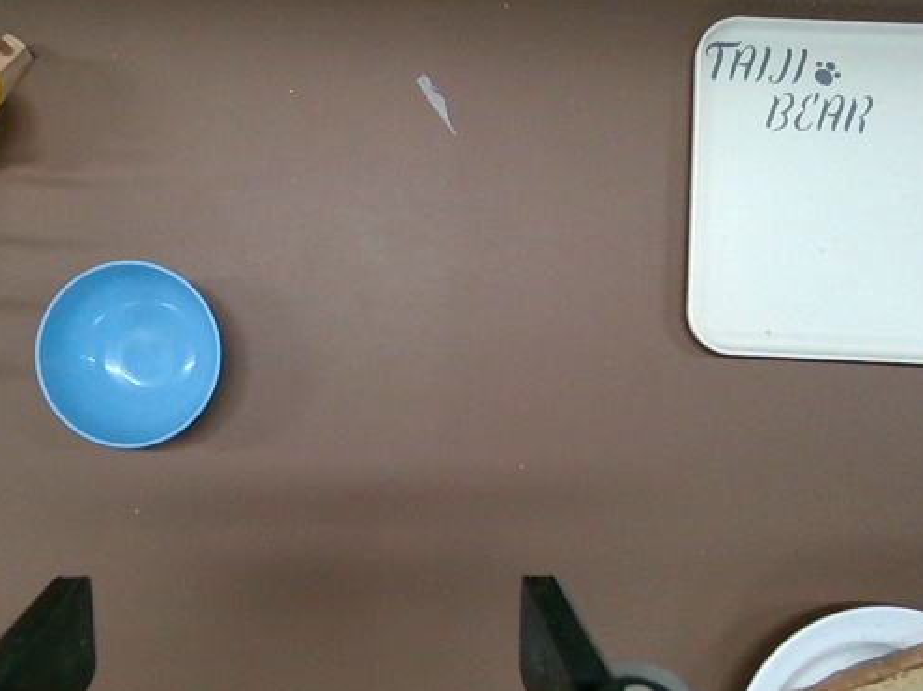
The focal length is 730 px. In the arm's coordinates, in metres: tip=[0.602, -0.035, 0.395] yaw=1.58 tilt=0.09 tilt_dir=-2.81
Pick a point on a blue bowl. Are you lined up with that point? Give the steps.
Blue bowl: at (127, 355)
Going straight down, the gripper lands at: (358, 399)
Offset right in the picture ≈ -0.178 m
Offset up in the picture ≈ 0.037 m
Picture right, in the arm's axes = (cos(yaw), sin(yaw)) = (cos(1.58), sin(1.58)) = (-0.009, 1.000)
Picture up, in the arm's axes = (-sin(yaw), cos(yaw)) = (-1.000, -0.009)
Move = offset right · picture right + offset up · picture up = -0.178 · (-0.009, 1.000) + 0.037 · (-1.000, -0.009) = (-0.035, -0.178) m
Goal = tip + move = (0.602, -0.035) + (-0.035, -0.178) = (0.567, -0.213) m
Distance to move = √((-0.035)² + (-0.178)²) = 0.181 m
Lined up (within 0.02 m)? 0.181 ≥ 0.02, so no
